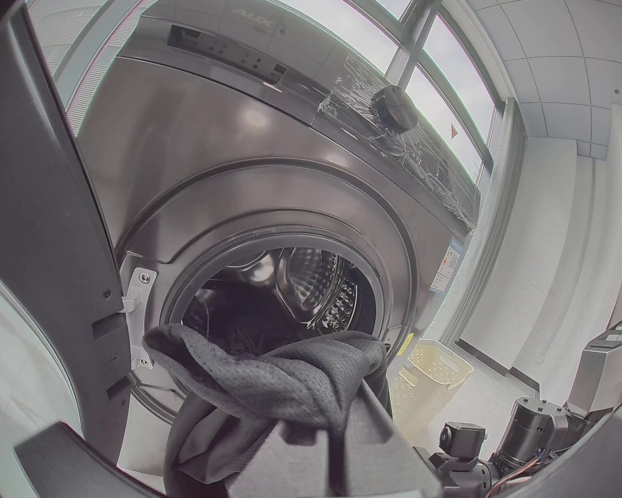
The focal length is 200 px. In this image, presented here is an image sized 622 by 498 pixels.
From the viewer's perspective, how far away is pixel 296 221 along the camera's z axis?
0.21 meters

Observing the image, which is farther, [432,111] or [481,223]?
[481,223]

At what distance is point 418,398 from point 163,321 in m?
0.69

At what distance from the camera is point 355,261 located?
0.25m

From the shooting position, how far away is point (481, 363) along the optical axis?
4.791 feet

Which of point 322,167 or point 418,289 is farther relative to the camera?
point 418,289

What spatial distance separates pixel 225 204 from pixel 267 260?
1.077 ft

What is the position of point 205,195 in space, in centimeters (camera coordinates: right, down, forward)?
(-9.7, -5.0, 17.4)

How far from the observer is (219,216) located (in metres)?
0.18

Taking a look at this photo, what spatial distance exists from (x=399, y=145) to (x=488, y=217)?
1.93m

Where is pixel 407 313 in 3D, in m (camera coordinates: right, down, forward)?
(0.174, 0.117, 0.328)

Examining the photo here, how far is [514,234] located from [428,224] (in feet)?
7.77

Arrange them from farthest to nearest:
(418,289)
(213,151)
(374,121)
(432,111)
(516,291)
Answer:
(516,291) → (432,111) → (418,289) → (374,121) → (213,151)

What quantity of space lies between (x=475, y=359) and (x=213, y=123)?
259.8 cm

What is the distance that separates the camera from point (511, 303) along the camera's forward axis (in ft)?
4.62

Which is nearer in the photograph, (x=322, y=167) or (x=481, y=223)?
(x=322, y=167)

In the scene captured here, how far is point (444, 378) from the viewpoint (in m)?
0.68

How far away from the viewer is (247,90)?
15.3 cm

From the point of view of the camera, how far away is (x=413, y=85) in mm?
1020

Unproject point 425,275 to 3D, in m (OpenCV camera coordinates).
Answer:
(0.199, 0.045, 0.314)

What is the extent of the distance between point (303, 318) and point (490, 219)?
1890 millimetres

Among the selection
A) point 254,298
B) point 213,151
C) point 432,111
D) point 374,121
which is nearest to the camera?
point 213,151

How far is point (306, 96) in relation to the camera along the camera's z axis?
16.9 cm
